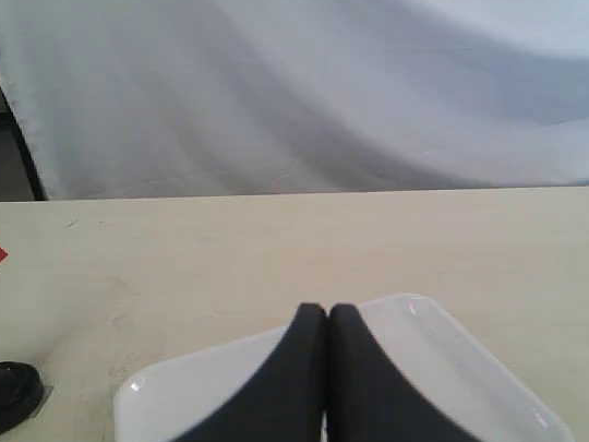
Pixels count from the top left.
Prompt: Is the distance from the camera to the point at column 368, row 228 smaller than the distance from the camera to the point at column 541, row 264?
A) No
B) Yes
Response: A

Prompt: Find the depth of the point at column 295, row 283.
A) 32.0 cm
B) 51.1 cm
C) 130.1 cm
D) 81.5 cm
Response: B

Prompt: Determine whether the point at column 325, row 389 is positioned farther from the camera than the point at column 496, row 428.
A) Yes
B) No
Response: B

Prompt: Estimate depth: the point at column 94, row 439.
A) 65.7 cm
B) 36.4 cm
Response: B

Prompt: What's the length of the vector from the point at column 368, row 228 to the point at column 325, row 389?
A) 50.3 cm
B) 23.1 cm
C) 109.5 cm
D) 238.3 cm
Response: A

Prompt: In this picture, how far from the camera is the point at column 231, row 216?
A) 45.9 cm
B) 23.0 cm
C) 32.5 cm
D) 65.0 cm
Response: D

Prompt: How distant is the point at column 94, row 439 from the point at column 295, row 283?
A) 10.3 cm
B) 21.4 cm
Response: B

